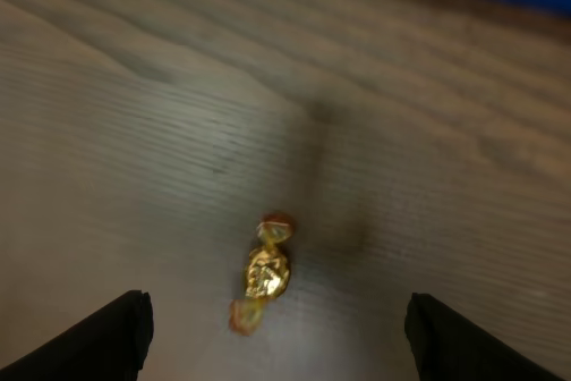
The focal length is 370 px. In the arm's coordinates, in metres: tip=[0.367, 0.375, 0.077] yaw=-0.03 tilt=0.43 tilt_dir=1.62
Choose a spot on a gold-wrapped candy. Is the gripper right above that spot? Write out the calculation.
Gold-wrapped candy: pixel (269, 268)
Going straight down, the gripper lands at: (292, 231)
Error right in the image ≈ -0.010 m
Error up in the image ≈ -0.015 m
Image right, in the arm's axes = (cos(yaw), sin(yaw)) = (cos(-0.03), sin(-0.03)) = (1.000, -0.030)
Image up, in the arm's axes = (-sin(yaw), cos(yaw)) = (0.030, 1.000)
Move = error right × image right + error up × image up = -0.010 × (1.000, -0.030) + (-0.015) × (0.030, 1.000) = (-0.010, -0.015) m
Goal = tip + move = (0.367, 0.375) + (-0.010, -0.015) = (0.357, 0.360) m
Length of the move = √((-0.010)² + (-0.015)²) = 0.018 m
Lined up (within 0.02 m)? 0.018 < 0.02, so yes
